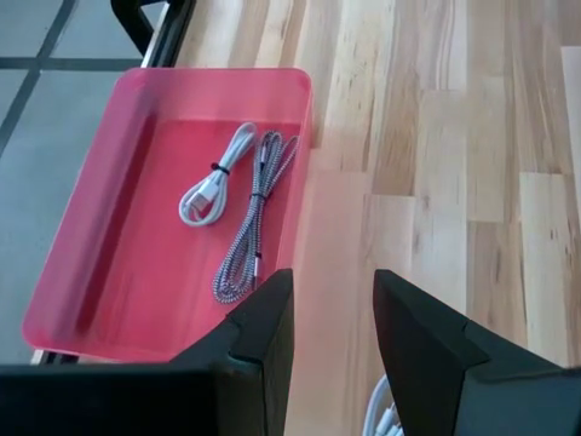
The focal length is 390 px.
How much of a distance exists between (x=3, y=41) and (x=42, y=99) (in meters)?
0.480

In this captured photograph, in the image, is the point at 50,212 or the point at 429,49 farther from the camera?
the point at 50,212

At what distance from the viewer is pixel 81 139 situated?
5.119 feet

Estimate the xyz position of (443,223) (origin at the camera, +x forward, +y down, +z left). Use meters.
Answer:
(0.321, 0.005, -0.128)

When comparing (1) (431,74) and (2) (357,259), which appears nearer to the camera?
(2) (357,259)

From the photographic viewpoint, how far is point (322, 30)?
429 millimetres

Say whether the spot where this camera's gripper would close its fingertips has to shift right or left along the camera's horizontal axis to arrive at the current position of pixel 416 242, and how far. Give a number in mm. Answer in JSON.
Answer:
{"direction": "right", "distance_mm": 90}

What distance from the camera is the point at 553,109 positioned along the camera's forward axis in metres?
0.340

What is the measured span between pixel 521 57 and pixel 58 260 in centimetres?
45.4

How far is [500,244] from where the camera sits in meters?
0.306

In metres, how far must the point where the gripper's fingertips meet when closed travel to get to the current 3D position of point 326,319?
0.211

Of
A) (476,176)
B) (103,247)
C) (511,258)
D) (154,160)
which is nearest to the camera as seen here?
(511,258)

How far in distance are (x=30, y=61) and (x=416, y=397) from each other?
2.205 metres

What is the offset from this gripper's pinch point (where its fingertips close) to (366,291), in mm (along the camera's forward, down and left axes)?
(204, 39, -46)

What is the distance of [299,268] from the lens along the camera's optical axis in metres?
0.332

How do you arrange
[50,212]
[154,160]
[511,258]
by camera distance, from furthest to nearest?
1. [50,212]
2. [154,160]
3. [511,258]

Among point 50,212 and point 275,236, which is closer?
point 275,236

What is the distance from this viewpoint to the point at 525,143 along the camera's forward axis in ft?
1.093

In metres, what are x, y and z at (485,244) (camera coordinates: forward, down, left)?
(0.308, 0.021, -0.158)

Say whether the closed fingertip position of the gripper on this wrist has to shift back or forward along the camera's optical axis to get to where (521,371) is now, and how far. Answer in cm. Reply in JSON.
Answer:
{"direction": "back", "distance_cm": 5.2}

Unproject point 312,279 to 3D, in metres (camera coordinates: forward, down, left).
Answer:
(0.326, 0.051, -0.019)

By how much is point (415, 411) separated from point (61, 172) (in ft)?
5.613

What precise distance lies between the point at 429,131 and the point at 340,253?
142mm

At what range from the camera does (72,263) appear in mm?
338

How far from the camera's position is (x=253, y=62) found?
16.84 inches

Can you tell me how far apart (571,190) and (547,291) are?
9.0 cm

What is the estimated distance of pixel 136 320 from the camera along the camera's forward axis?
341 mm
